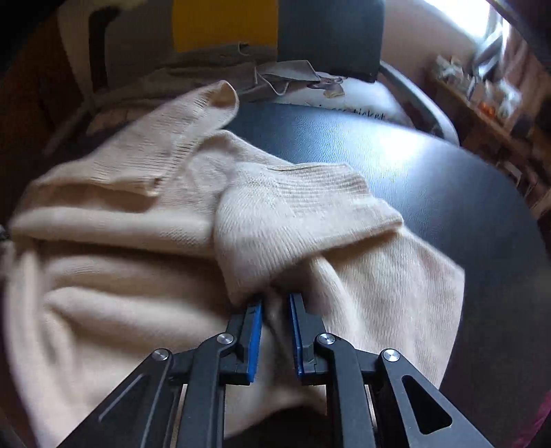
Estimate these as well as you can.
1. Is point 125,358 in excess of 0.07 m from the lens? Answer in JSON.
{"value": true}
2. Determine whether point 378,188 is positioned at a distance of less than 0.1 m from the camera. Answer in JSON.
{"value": false}
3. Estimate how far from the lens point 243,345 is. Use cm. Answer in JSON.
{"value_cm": 7.5}
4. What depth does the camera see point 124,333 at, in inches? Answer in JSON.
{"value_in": 4.1}
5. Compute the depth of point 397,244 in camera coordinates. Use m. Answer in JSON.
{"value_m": 0.140}
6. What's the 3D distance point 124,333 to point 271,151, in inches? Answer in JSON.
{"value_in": 8.6}
